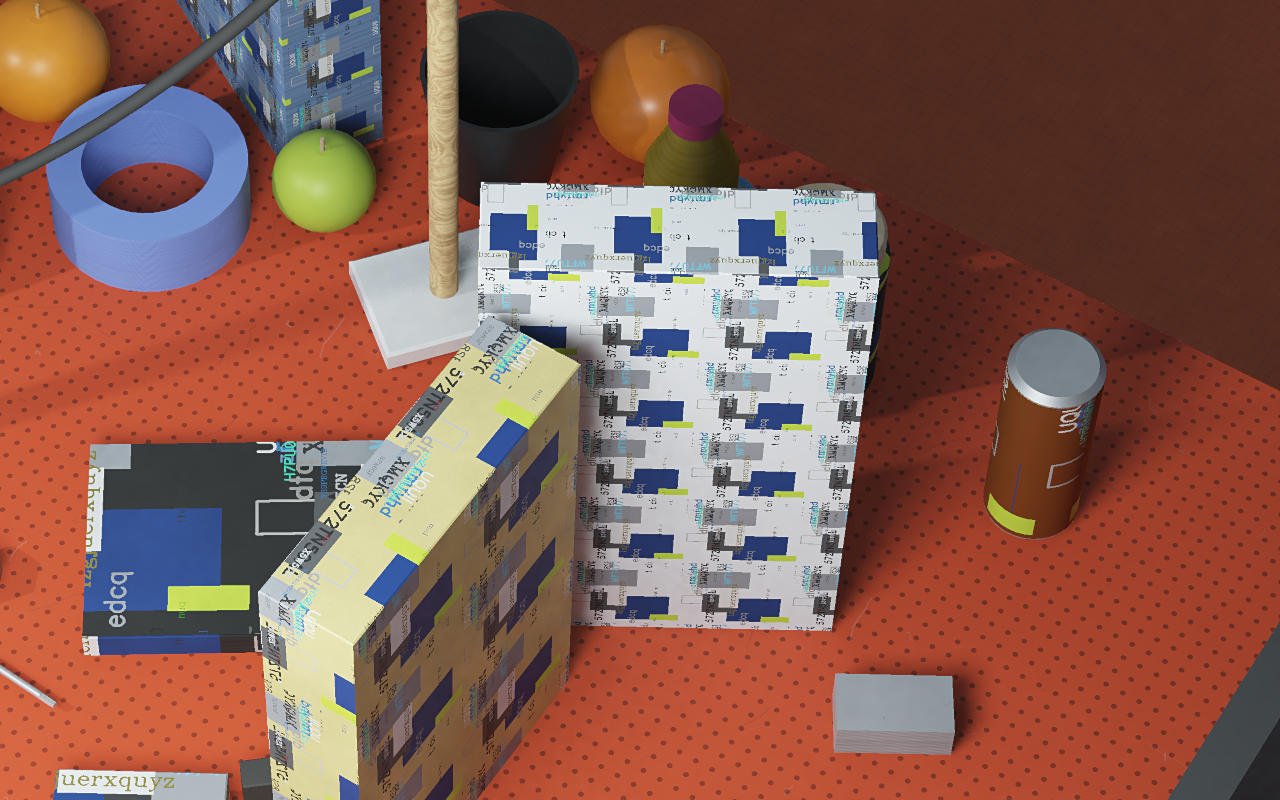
(1) What depth would a depth sensor at the camera report for the cup at pixel (510, 98) in centimetres?
Solution: 243
(2) checking depth order, the point at (154, 524) or the box at pixel (432, 589) nearer the camera?
Solution: box at pixel (432, 589)
(3) Is it the point at (1261, 188) or the point at (341, 706) that's farther from the camera?
Solution: point at (1261, 188)
(4) distance camera the block at pixel (256, 779)
Give it in centimetres.
Solution: 216
(5) distance from the block at pixel (256, 779) to the cup at pixel (510, 98) in centimetres?
Solution: 48
(6) How much distance separates the camera from the point at (1170, 403) in centimetres?
Solution: 234
